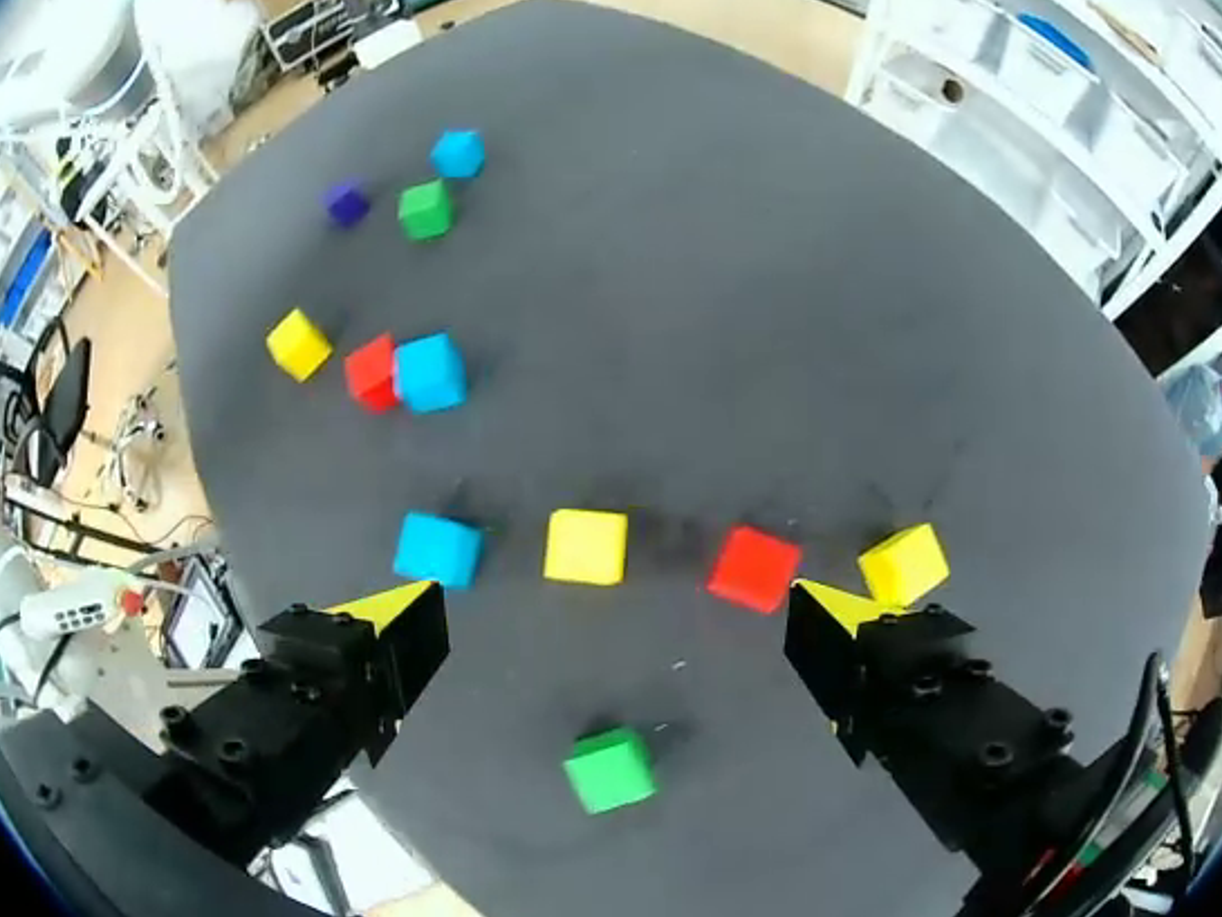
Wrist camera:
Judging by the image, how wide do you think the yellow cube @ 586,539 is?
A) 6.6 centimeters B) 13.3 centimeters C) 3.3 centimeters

C

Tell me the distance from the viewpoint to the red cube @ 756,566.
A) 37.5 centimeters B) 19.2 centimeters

B

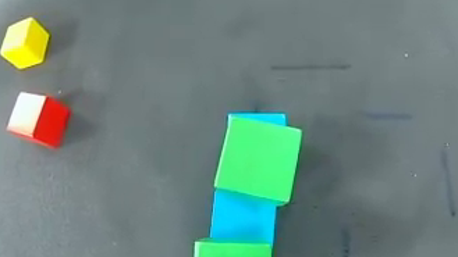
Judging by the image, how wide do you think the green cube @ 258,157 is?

2.9 centimeters.

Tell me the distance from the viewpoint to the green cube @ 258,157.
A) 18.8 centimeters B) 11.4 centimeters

B

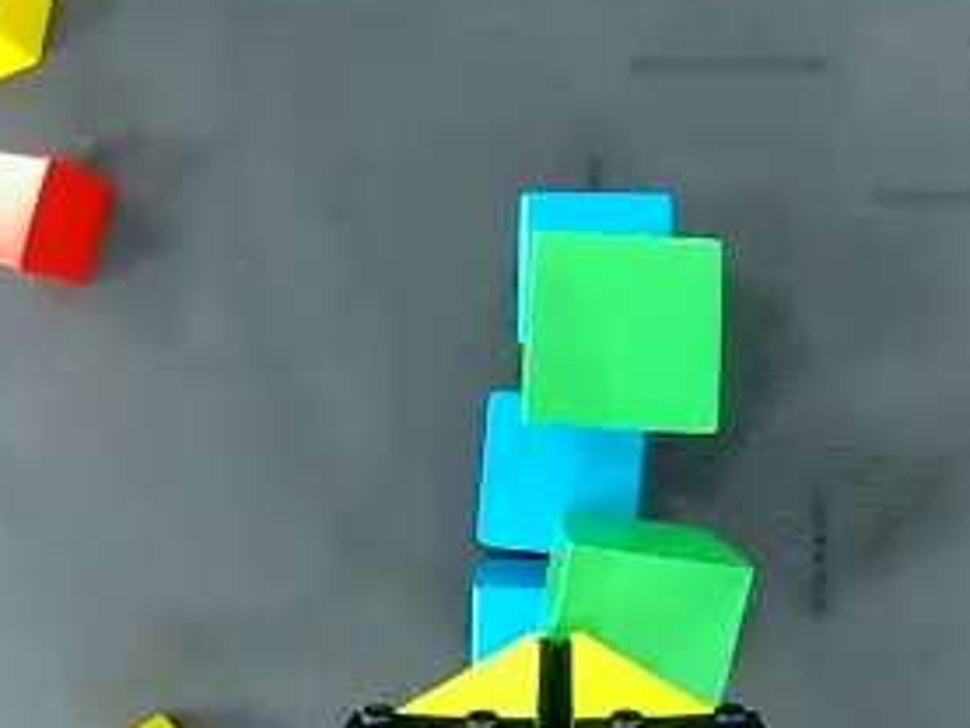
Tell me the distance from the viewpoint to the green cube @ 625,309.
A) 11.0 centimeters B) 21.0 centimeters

A

